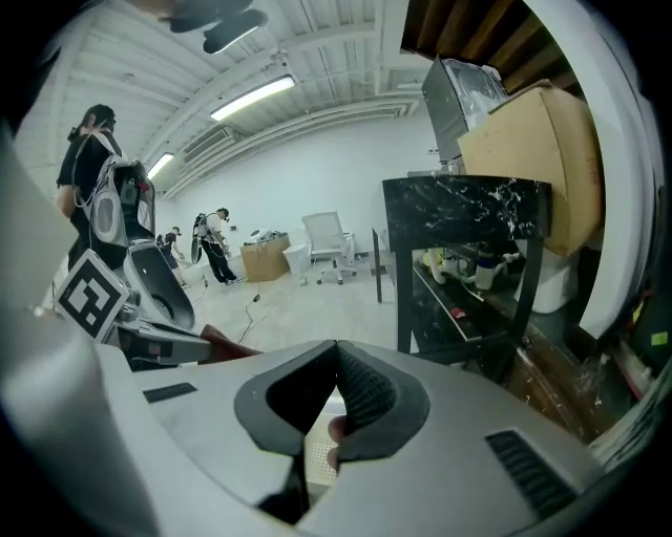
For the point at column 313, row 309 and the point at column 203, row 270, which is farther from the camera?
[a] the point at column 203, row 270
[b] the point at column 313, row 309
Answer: a
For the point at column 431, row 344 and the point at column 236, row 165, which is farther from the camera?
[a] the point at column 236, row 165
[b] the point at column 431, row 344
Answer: a
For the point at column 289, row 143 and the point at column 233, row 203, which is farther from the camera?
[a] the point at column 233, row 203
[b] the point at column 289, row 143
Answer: a
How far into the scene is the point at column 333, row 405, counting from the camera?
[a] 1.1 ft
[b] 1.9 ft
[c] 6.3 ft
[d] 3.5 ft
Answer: b
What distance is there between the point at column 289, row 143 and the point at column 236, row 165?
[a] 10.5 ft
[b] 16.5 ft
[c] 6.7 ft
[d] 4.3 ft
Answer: d
